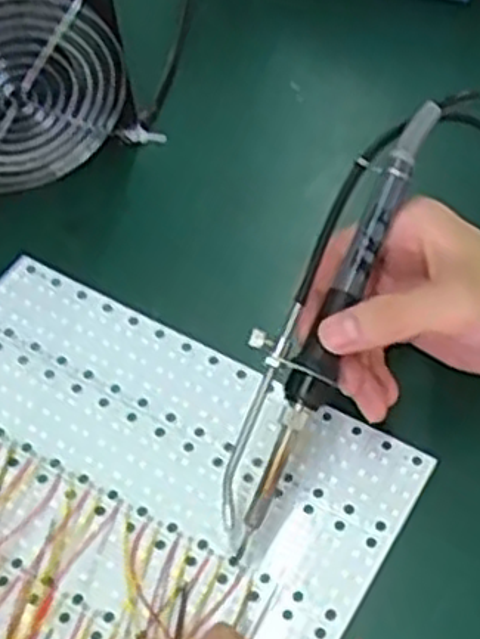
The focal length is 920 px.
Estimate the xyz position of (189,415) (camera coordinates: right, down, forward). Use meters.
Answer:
(-0.023, 0.046, 0.440)

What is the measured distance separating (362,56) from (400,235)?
0.23 metres

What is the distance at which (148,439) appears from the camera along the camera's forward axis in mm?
434

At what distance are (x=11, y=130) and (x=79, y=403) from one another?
150 mm

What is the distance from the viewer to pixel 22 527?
41.2cm

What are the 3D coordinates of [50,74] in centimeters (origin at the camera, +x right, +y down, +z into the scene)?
(-9.4, -12.4, 49.0)

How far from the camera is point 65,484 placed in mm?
424

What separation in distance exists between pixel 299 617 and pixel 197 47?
1.215 ft

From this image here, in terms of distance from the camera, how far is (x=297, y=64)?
1.931ft

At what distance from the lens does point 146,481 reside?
42.2 centimetres

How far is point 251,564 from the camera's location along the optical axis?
1.298ft

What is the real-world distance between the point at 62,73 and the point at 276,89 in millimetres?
145

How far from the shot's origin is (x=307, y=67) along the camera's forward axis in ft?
1.93

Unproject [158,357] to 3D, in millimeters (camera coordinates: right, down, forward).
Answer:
(-39, 19, 460)

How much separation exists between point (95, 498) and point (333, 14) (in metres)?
0.37

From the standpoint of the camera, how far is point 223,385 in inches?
17.64

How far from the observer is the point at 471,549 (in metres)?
0.40
